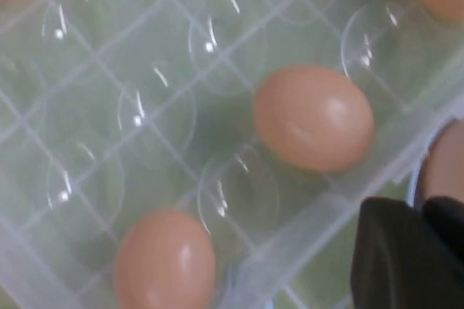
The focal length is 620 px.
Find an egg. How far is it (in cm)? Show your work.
Position in the image: (313, 117)
Edges: (271, 75), (357, 162)
Size in pixels = sqrt((357 - 271)**2 + (162 - 75)**2) = 122 px
Actual size ~ 5.1 cm
Depth = focal length * actual size / size in pixels = 620 * 5.1 / 122 = 25.9 cm
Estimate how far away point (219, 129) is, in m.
0.30
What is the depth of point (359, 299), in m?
0.12
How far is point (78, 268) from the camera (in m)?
0.30
